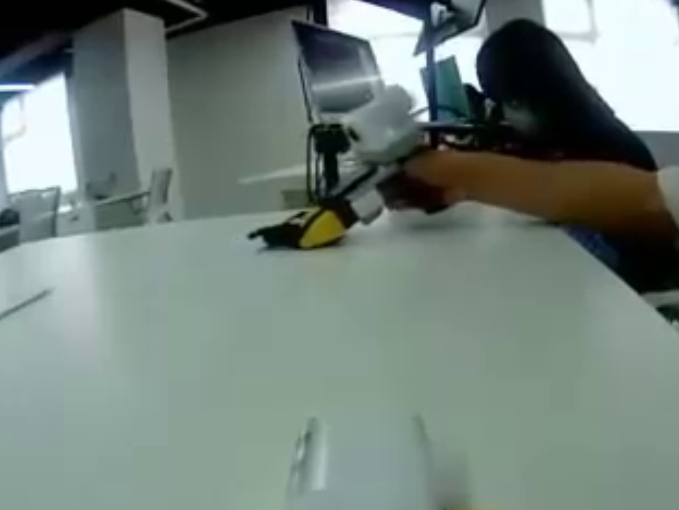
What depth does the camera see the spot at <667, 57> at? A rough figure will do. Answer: Roughly 382cm.
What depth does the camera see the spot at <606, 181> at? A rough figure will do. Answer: Roughly 45cm.
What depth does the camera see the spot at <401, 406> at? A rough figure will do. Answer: Roughly 19cm.
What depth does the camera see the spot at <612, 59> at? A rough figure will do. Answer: Roughly 400cm.
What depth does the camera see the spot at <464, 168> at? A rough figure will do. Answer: Roughly 51cm.
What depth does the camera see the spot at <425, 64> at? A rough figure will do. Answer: Roughly 173cm.
